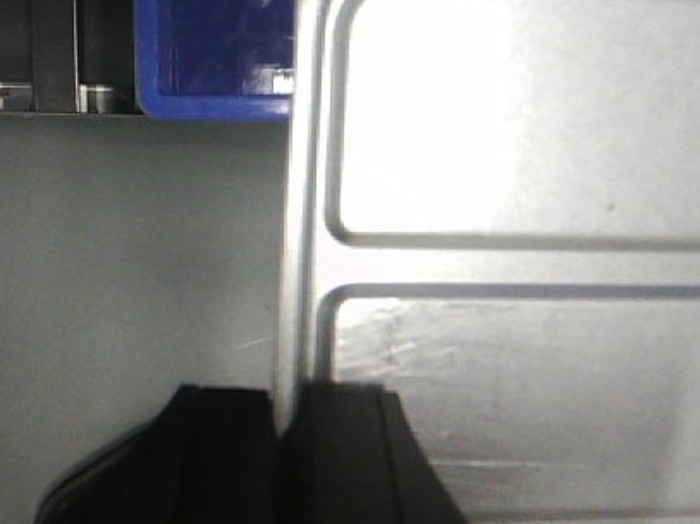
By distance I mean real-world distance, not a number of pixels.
The distance separating point (217, 473) and point (117, 188) is roughly eighty-five centimetres.
Of point (121, 227) and point (236, 390), the lower depth value goes to point (236, 390).
A straight line from point (528, 148) to point (236, 390) would be five centimetres long.
